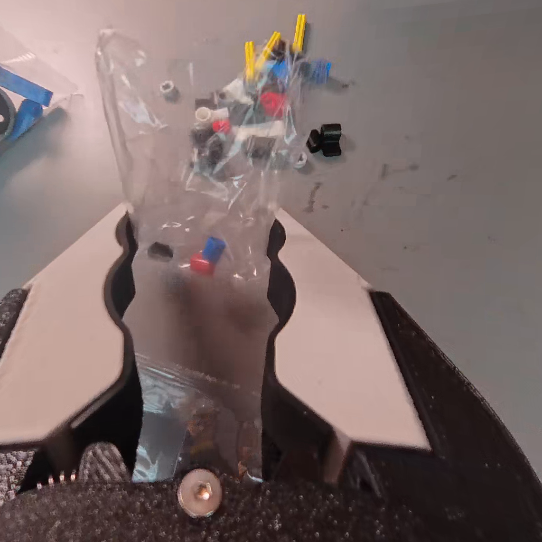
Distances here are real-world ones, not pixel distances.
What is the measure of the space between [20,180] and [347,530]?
19.0cm

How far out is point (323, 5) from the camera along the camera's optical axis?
20.1 cm

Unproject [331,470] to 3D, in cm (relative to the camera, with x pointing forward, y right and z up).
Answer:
(7.2, 0.9, -3.4)

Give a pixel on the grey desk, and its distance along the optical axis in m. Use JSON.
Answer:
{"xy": [491, 235], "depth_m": 0.177}

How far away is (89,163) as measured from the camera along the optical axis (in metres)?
0.171

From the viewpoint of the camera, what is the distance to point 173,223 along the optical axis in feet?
0.396

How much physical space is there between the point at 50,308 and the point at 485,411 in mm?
88

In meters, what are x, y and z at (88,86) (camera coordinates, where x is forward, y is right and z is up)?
(0.181, -0.096, 0.098)

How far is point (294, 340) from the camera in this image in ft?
0.273

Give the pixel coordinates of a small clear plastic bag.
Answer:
[195,186]

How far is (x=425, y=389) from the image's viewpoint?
7.8 centimetres

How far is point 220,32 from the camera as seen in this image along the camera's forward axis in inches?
7.61

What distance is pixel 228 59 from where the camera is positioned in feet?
0.623

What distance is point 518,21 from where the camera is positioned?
204mm
